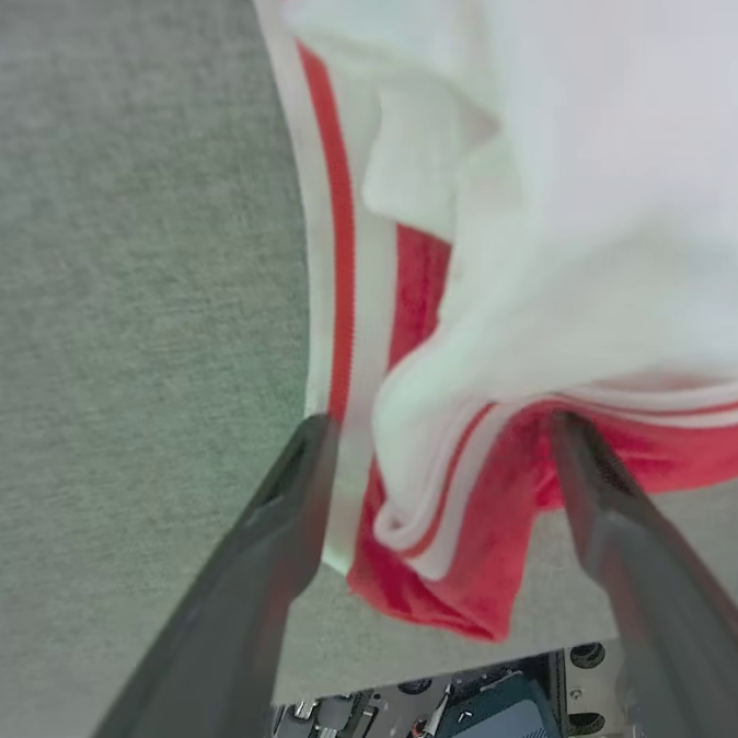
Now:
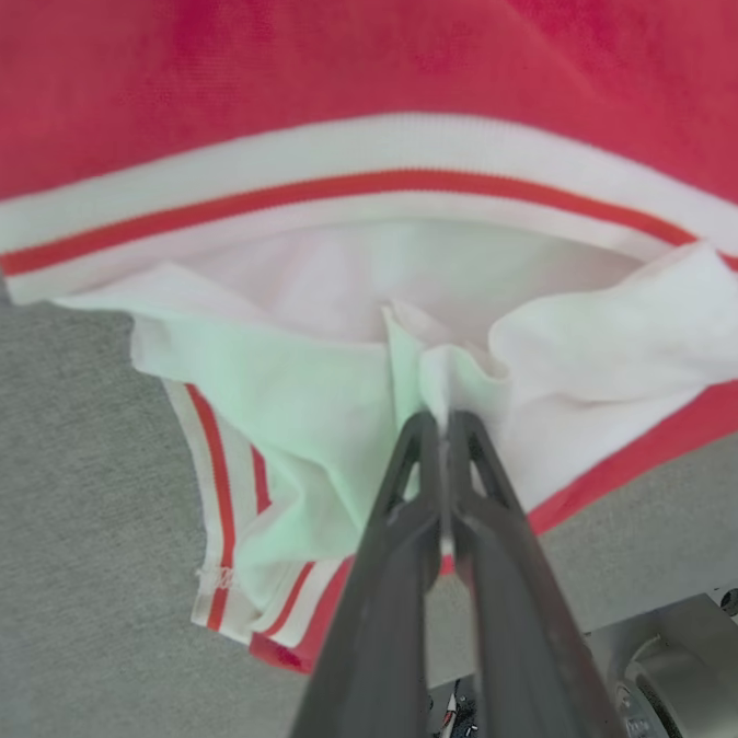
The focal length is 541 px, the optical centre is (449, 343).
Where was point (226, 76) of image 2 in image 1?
out of view
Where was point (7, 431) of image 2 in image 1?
[27, 197]
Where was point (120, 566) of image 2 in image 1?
[155, 435]
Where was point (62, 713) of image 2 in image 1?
[38, 629]
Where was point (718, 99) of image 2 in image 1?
out of view
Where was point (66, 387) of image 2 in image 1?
[127, 140]
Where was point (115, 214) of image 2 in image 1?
out of view
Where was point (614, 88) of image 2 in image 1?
out of view
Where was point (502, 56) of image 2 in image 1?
out of view
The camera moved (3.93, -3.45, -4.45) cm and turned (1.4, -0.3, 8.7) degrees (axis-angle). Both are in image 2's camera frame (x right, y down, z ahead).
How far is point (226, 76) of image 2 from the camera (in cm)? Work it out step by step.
Match in image 1: out of view, so can't triangulate
Estimated depth ≈ 10.4 cm
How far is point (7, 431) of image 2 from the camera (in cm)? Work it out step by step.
Match in image 1: (27, 197)
Lens distortion: too large to triangulate
Estimated depth ≈ 13.6 cm
